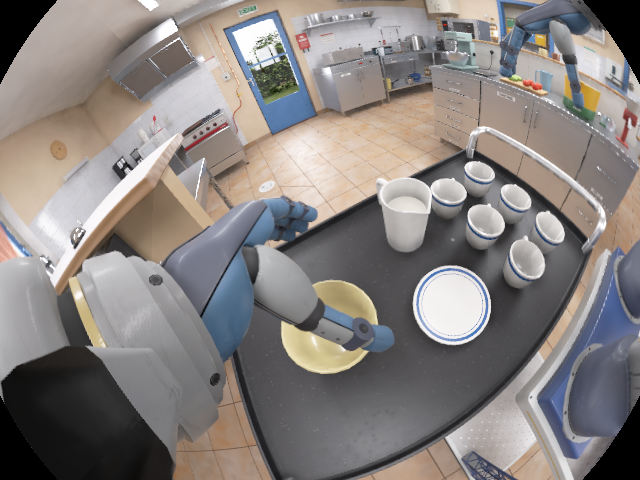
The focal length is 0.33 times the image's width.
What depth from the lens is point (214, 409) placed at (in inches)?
1.52

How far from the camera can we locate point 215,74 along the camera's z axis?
7.512 feet

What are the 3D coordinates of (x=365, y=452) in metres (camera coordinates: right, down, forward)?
(0.063, 0.296, 0.188)

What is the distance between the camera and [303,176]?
220.7 cm

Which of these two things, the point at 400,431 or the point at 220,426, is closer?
the point at 400,431

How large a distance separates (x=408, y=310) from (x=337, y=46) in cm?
411.9

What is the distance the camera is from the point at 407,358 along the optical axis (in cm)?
26.3

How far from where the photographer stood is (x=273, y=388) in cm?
28.5

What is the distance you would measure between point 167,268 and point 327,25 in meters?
4.15

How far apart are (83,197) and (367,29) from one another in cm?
507.5

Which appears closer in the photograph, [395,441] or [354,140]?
[395,441]

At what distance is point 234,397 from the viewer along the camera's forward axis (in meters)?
1.00

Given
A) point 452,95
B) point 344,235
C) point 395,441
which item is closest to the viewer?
point 395,441

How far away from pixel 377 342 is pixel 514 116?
1.89 m

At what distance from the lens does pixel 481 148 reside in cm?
142.0

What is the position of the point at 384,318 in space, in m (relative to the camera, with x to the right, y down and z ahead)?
(0.102, 0.124, 0.313)

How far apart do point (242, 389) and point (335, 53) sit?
3626 millimetres

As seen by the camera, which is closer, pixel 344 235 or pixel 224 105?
pixel 344 235

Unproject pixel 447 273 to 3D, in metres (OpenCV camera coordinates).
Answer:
(0.211, 0.056, 0.310)

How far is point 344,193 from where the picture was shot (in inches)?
72.51

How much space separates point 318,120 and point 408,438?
12.549ft

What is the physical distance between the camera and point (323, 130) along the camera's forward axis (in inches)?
113.58

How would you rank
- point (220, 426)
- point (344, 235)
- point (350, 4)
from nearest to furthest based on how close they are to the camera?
point (344, 235)
point (220, 426)
point (350, 4)
